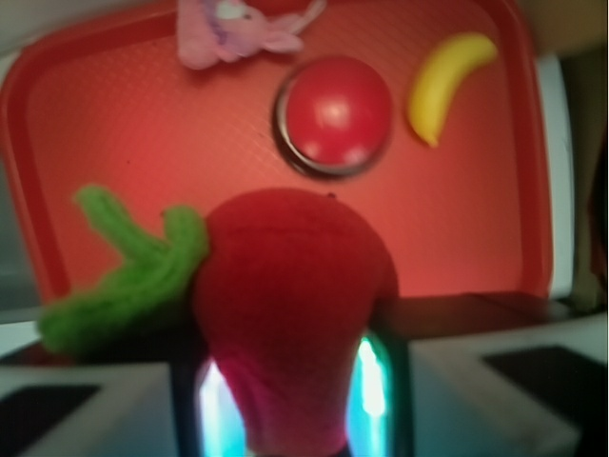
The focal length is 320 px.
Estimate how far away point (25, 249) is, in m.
0.22
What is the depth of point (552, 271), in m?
0.24
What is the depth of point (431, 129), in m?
0.22
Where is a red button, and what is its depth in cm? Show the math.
Position in the image: (335, 109)
Edge pixels: (334, 57), (334, 173)
Span in pixels = 173 - 57 = 116 px
Physical span ~ 7.1 cm
Depth = focal length * physical span / span in pixels = 320 * 7.1 / 116 = 19.6 cm
